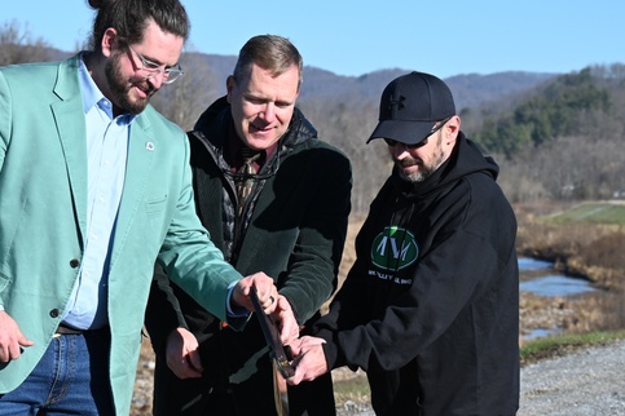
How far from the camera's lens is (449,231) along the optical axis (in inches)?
154

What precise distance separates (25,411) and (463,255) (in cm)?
142

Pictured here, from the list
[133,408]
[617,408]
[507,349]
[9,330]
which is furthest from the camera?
[133,408]

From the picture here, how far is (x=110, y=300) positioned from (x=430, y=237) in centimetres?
102

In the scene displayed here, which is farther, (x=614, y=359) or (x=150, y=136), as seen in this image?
(x=614, y=359)

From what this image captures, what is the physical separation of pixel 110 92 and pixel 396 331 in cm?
113

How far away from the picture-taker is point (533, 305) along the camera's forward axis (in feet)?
110

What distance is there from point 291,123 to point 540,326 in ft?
82.9

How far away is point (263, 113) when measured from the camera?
3959 mm

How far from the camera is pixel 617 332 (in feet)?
60.6

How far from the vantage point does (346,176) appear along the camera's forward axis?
4230 mm

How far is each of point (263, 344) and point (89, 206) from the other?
2.55 feet

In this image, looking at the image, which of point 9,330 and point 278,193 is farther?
point 278,193

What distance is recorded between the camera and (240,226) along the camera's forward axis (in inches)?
165

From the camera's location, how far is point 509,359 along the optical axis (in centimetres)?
404

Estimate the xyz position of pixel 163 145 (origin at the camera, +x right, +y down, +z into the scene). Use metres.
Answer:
(-0.46, -0.20, 3.86)

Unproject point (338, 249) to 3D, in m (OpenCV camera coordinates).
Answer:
(0.09, 0.14, 4.28)

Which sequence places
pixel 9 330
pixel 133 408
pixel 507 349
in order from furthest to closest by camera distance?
pixel 133 408 → pixel 507 349 → pixel 9 330

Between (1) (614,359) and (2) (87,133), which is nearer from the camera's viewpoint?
(2) (87,133)

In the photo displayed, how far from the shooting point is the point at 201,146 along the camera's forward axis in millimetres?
4180

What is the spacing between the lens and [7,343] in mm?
3347

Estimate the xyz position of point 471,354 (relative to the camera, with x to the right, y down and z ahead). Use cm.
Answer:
(50, 46, 396)

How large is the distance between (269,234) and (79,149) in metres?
0.82
